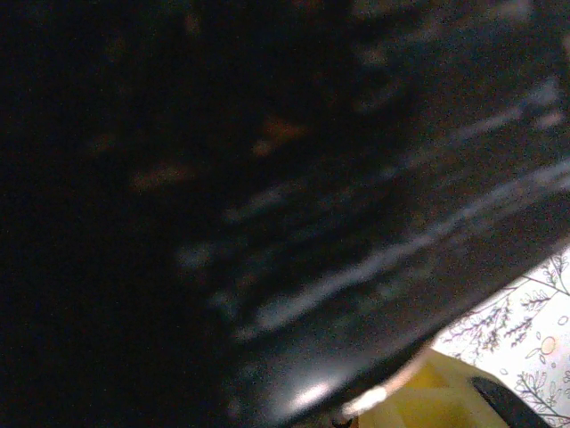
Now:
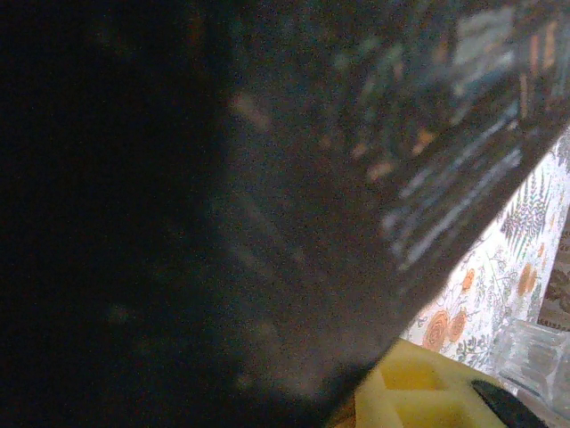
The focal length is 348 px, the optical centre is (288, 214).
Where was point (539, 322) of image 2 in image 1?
out of view
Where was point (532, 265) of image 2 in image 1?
out of view
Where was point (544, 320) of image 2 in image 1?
out of view
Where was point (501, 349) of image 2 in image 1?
out of view
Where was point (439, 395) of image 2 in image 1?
on the gripper
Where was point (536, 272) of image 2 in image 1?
out of view
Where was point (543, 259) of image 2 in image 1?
out of view
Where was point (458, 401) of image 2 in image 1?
on the gripper
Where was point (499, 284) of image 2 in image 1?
out of view
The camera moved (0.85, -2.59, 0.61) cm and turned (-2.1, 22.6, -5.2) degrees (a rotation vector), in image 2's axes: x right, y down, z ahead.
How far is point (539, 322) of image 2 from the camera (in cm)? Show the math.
Same point in image 1: out of view, so can't triangulate
Depth ≈ 52.8 cm
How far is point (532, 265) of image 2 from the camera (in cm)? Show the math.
Same point in image 1: out of view, so can't triangulate
Depth ≈ 40.8 cm
